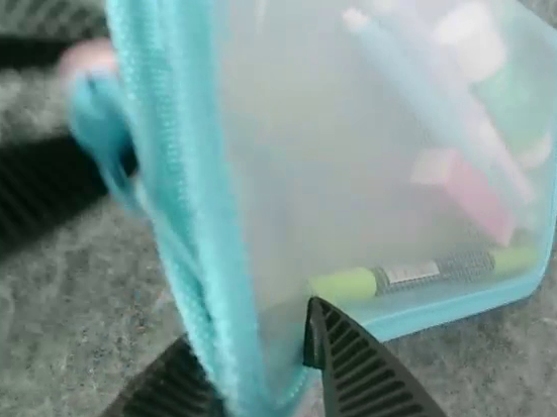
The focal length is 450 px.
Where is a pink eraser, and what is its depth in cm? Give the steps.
Pixel: (462, 191)
Opposite edges: (420, 156), (510, 238)
Span in the image = √((510 − 420)² + (238 − 156)²) = 122 px
Physical span ≈ 5.9 cm
Distance from the camera = focal length × physical span / span in the image = 450 × 5.9 / 122 = 21.8 cm
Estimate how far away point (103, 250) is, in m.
0.20
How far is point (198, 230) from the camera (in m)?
0.09
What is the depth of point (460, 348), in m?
0.22
